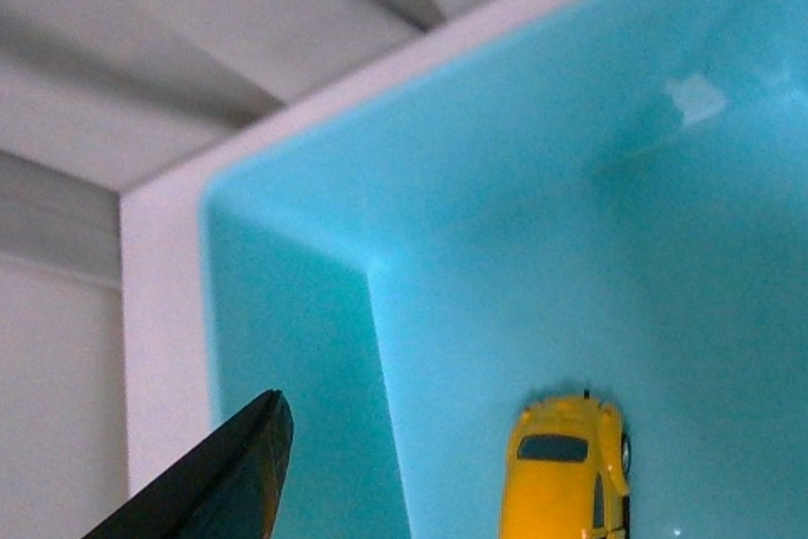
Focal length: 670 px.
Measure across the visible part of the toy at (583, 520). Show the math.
Actual size: about 4.9 cm
Endpoints: (500, 520), (628, 520)
Apparent size = 628 - 500 = 128 px
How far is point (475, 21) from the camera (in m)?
0.36
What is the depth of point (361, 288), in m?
0.33
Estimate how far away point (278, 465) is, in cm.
9.6
